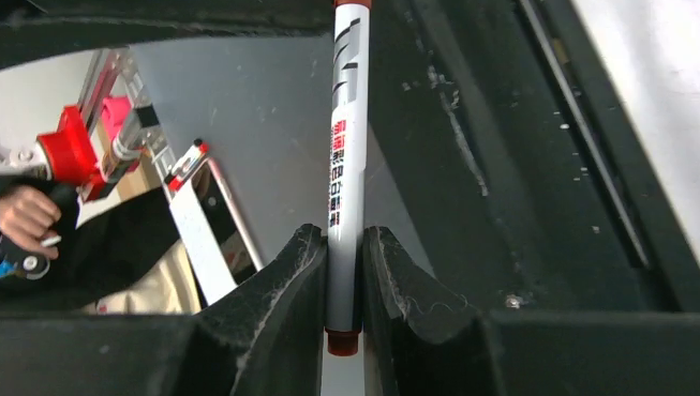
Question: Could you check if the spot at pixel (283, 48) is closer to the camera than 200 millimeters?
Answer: nope

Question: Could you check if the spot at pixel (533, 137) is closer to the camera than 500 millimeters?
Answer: yep

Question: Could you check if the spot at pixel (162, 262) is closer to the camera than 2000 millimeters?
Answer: yep

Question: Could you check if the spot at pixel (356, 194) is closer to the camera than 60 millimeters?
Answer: nope

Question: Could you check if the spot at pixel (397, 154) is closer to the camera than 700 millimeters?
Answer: yep

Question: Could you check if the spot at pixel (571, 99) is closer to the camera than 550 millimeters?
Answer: yep

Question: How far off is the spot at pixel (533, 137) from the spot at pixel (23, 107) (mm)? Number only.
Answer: 2372

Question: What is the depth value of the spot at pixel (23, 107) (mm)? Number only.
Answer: 2021

